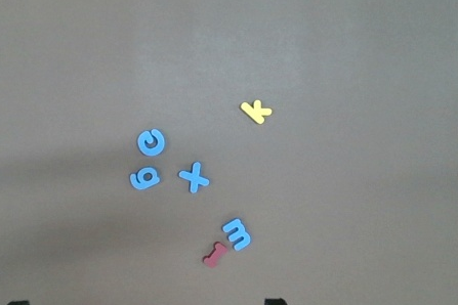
Edge to edge, the small blue letter at 150,139 spans 32 mm.
Seen from the camera, the small blue letter at 150,139 lies at a depth of 474 mm.
